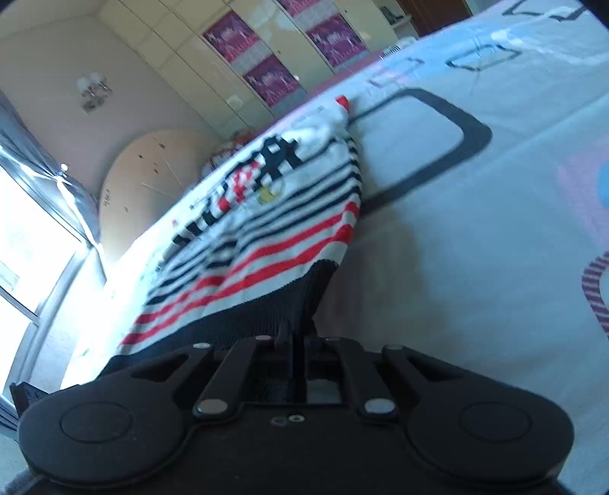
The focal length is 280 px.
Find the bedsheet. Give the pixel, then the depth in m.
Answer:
(476,248), 0.163 m

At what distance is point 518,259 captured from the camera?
137mm

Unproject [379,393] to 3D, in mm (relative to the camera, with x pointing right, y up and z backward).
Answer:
(20, -32, -62)

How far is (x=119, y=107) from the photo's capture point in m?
1.663

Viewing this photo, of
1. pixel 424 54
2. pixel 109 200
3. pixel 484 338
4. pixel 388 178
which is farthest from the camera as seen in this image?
pixel 109 200

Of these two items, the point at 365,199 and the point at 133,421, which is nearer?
the point at 133,421

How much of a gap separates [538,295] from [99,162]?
79.72 inches

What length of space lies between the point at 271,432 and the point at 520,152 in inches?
10.38

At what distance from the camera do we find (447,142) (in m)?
0.240

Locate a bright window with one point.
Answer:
[23,244]

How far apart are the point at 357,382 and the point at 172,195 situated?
78.52 inches

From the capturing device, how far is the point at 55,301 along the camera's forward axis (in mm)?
969

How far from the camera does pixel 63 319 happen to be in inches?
38.12

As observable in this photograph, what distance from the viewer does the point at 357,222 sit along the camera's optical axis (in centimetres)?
25.4

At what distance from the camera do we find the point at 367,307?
193 millimetres

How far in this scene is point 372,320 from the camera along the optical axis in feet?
0.606

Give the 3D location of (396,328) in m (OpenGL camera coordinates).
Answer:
(0.063, -0.044, -0.169)

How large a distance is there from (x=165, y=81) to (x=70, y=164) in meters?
1.585

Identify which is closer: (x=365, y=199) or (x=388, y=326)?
(x=388, y=326)
